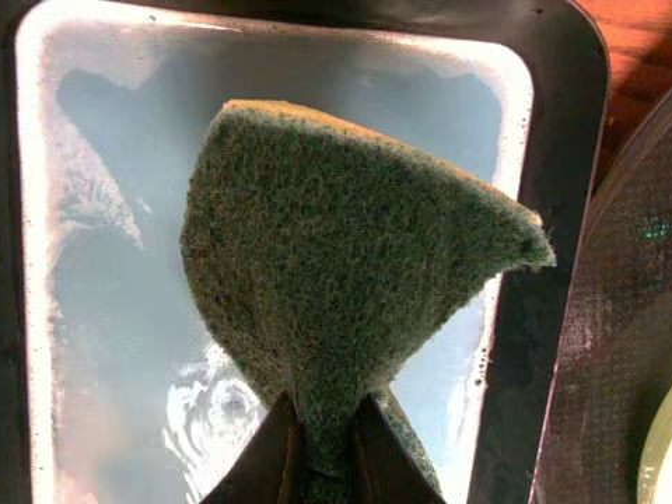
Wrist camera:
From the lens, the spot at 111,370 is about 16.8cm away.
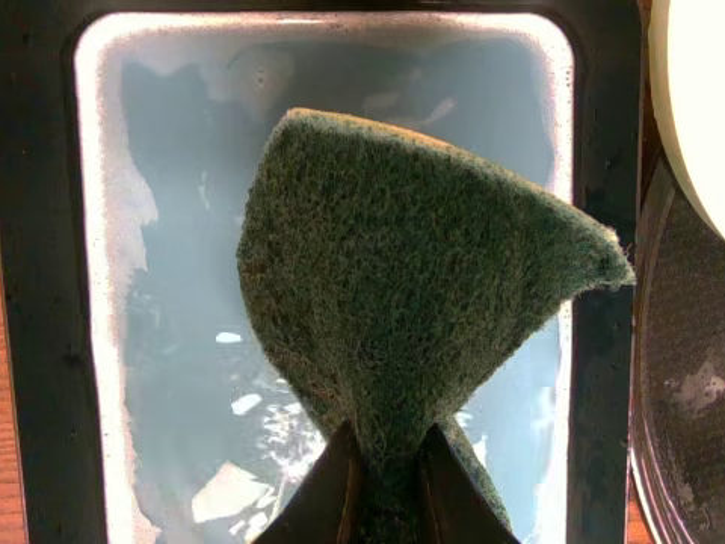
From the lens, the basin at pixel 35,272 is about 16.6cm away.
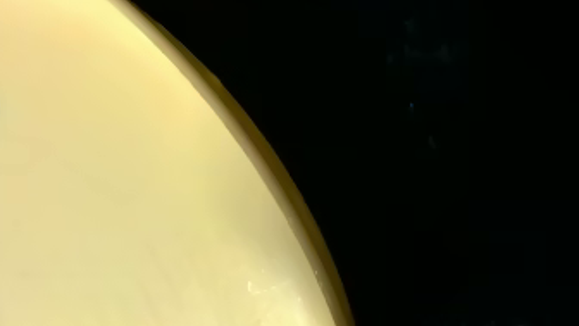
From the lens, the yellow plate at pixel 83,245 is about 11.3cm away.
